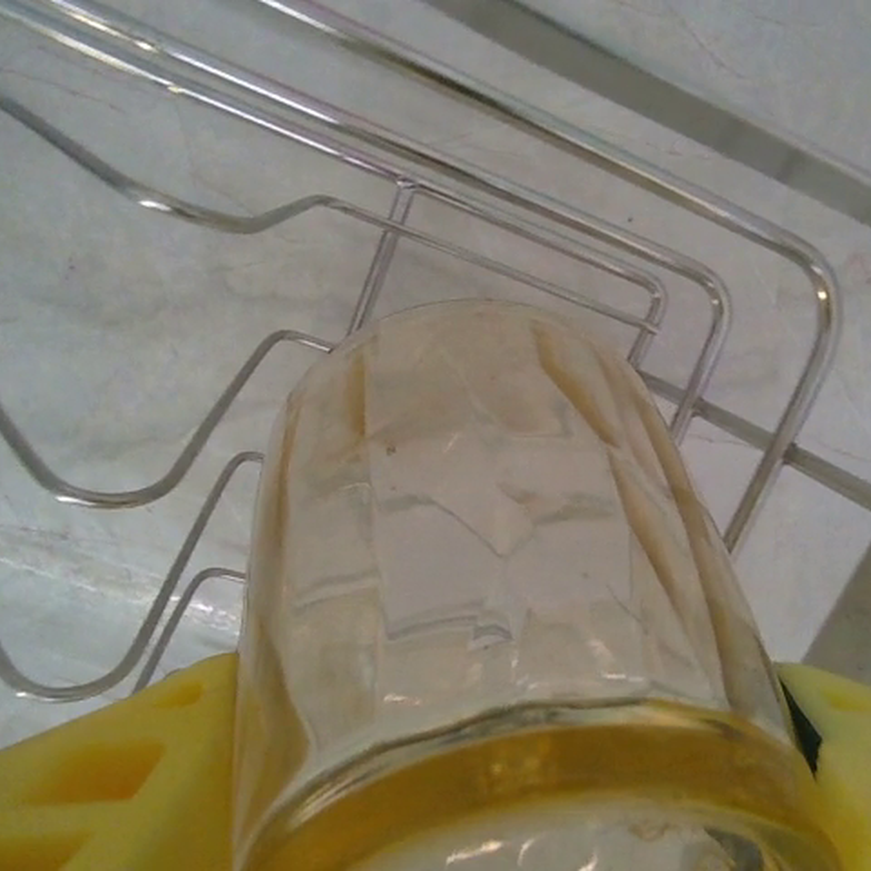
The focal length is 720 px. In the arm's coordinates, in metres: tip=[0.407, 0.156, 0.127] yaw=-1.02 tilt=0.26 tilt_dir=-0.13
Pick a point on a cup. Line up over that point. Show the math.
Cup: pixel (485, 527)
Where the gripper would land: (445, 465)
Gap right in the picture ≈ -0.005 m (measured parallel to the ground, though from here the point appears right of the landing spot)
Gap up in the picture ≈ 0.030 m (measured parallel to the ground, though from here the point appears below the landing spot)
Picture right, in the arm's axes = (cos(yaw), sin(yaw)) = (cos(-1.02), sin(-1.02)) = (0.523, -0.852)
Picture up, in the arm's axes = (-sin(yaw), cos(yaw)) = (0.852, 0.523)
Move = gap right × picture right + gap up × picture up = -0.005 × (0.523, -0.852) + 0.030 × (0.852, 0.523) = (0.023, 0.020) m
New position = tip + move = (0.407, 0.156) + (0.023, 0.020) = (0.430, 0.176) m
Distance to move = √(0.023² + 0.020²) = 0.030 m
Lined up already (within 0.02 m)? 0.030 ≥ 0.02, so no
